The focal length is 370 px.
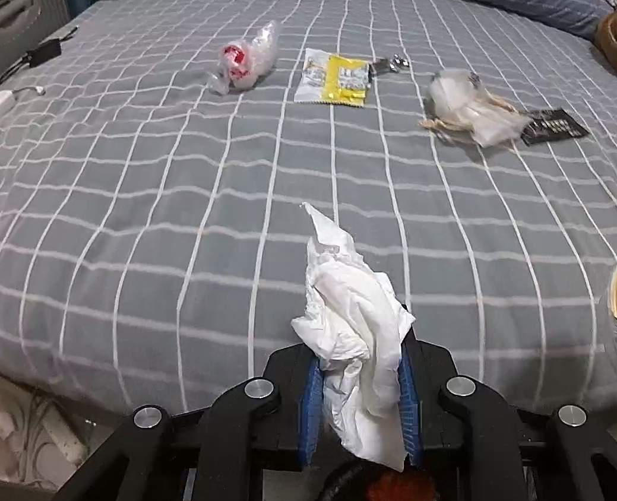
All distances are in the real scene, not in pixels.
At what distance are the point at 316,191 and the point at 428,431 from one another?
0.761ft

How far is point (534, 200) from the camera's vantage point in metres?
0.281

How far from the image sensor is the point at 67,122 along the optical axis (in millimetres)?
350

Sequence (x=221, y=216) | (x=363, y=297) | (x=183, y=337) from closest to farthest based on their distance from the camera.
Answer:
(x=363, y=297), (x=183, y=337), (x=221, y=216)

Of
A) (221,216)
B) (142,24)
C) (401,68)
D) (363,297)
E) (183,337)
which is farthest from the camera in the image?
(142,24)

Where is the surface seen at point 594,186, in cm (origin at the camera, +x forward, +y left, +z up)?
(29.5, -29.9, 6.6)

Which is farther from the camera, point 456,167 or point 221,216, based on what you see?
point 456,167

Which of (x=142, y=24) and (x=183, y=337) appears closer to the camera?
(x=183, y=337)

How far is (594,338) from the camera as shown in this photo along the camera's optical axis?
203 mm

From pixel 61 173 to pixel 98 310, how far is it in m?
0.164

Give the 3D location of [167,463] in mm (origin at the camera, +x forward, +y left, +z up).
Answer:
(61, 30, -43)

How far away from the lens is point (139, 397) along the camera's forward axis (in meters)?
0.227

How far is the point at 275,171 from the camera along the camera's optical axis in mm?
291

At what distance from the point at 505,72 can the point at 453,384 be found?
0.561 m

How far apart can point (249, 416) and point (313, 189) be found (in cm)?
22.8

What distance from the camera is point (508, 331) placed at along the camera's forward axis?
21.2 centimetres

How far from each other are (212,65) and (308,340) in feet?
1.427

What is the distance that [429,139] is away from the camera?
13.10 inches

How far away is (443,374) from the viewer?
0.262ft

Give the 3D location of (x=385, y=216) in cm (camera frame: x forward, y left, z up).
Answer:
(26.9, -5.7, 2.6)

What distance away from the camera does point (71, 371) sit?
0.224m

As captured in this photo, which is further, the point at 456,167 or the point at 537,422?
the point at 456,167

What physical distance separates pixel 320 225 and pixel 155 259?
0.156 meters
